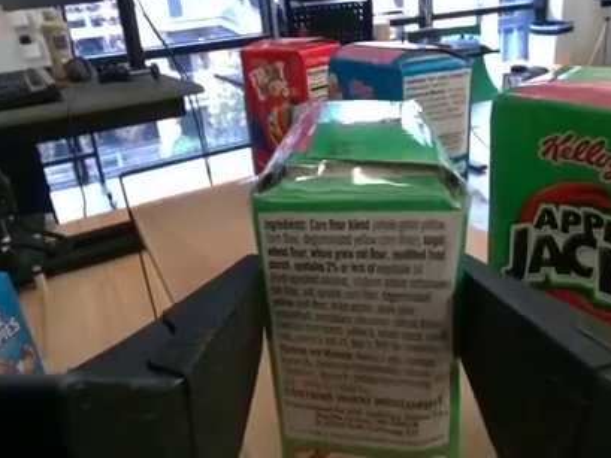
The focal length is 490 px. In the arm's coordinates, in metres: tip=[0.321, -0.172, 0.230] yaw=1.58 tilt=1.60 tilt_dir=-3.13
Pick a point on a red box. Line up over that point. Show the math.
Red box: at (284, 61)
Spot straight below the gripper: (363, 272)
Gap right in the picture ≈ -0.033 m
Gap up in the picture ≈ 0.268 m
Picture right, in the arm's axes = (cos(yaw), sin(yaw)) = (cos(1.58), sin(1.58)) = (-0.009, 1.000)
Picture up, in the arm's axes = (-sin(yaw), cos(yaw)) = (-1.000, -0.009)
Move = gap right · picture right + gap up · picture up = -0.033 · (-0.009, 1.000) + 0.268 · (-1.000, -0.009) = (-0.268, -0.035) m
New position = tip + move = (0.321, -0.172) + (-0.268, -0.035) = (0.053, -0.207) m
Length of the move = √((-0.268)² + (-0.035)²) = 0.270 m
Lined up before the move (within 0.02 m)? 0.270 ≥ 0.02, so no
